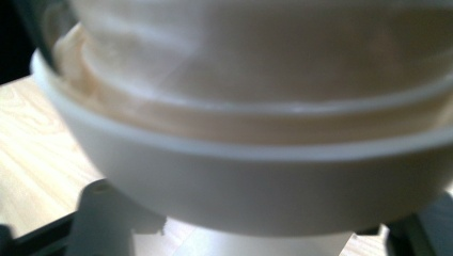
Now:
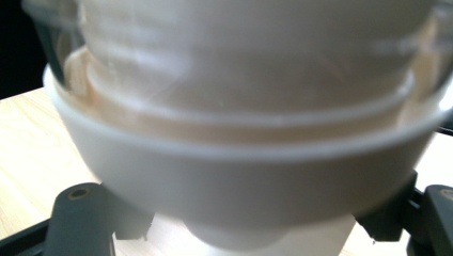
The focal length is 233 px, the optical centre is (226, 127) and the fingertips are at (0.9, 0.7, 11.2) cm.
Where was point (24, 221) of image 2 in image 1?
[37, 208]
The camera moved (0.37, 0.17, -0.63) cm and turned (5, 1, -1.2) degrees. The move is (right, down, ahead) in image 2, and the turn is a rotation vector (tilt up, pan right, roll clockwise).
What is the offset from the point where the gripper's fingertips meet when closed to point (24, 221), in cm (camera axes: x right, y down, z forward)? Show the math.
Same point in image 1: (37, 208)
Lens distortion: small
Without the rotation = (37, 208) rotated by (-5, -1, 1.2) degrees = (21, 229)
Disparity in y = 229 − 221 = 8 px, too small to triangulate
Depth ≈ 23.1 cm
Right of the camera ≈ -20.2 cm
Down from the camera ≈ 9.4 cm
From the fingertips = (right, down, depth) − fingertips = (-20.2, 9.4, 23.1) − (0.9, 0.7, 11.2) = (-21.1, 8.7, 11.9) cm
Would the fingertips close on that exact spot? no
